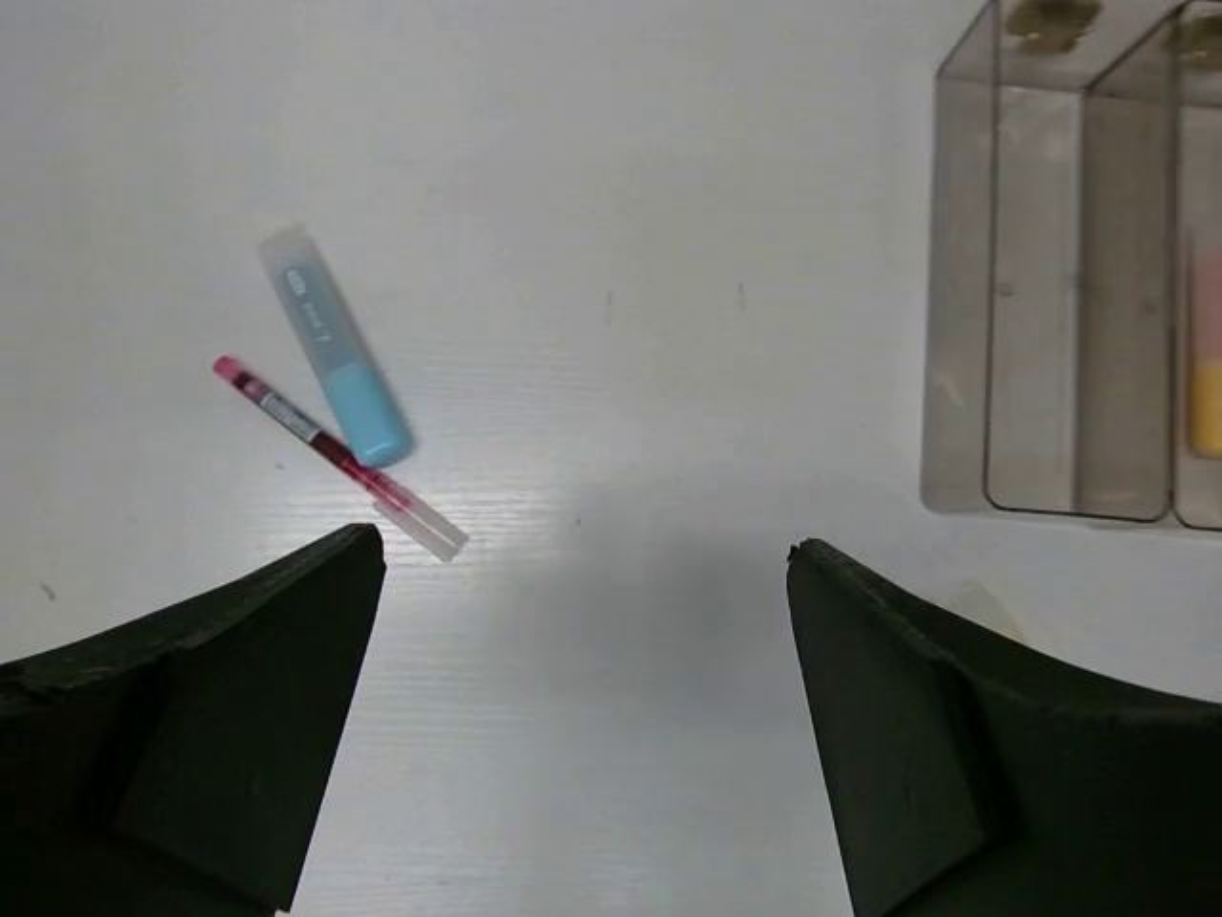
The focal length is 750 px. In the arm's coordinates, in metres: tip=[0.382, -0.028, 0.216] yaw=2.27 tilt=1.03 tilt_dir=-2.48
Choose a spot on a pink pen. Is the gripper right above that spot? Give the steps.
Pink pen: pixel (396, 501)
Where the gripper would land: (575, 564)
Error right in the picture ≈ -0.082 m
Error up in the picture ≈ 0.027 m
Picture right, in the arm's axes = (cos(yaw), sin(yaw)) = (cos(2.27), sin(2.27)) = (-0.644, 0.765)
Picture up, in the arm's axes = (-sin(yaw), cos(yaw)) = (-0.765, -0.644)
Move = error right × picture right + error up × picture up = -0.082 × (-0.644, 0.765) + 0.027 × (-0.765, -0.644) = (0.032, -0.080) m
Target = tip + move = (0.382, -0.028) + (0.032, -0.080) = (0.414, -0.108) m
Distance to move = √(0.032² + (-0.080)²) = 0.086 m
Lined up (within 0.02 m)? 0.086 ≥ 0.02, so no
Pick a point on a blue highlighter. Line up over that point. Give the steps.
Blue highlighter: pixel (354, 386)
Where the gripper would land: (575, 564)
Error right in the picture ≈ -0.100 m
Error up in the picture ≈ 0.077 m
Picture right, in the arm's axes = (cos(yaw), sin(yaw)) = (cos(2.27), sin(2.27)) = (-0.644, 0.765)
Picture up, in the arm's axes = (-sin(yaw), cos(yaw)) = (-0.765, -0.644)
Move = error right × picture right + error up × picture up = -0.100 × (-0.644, 0.765) + 0.077 × (-0.765, -0.644) = (0.005, -0.126) m
Target = tip + move = (0.382, -0.028) + (0.005, -0.126) = (0.387, -0.154) m
Distance to move = √(0.005² + (-0.126)²) = 0.126 m
Lined up to begin with (within 0.02 m)? 0.126 ≥ 0.02, so no
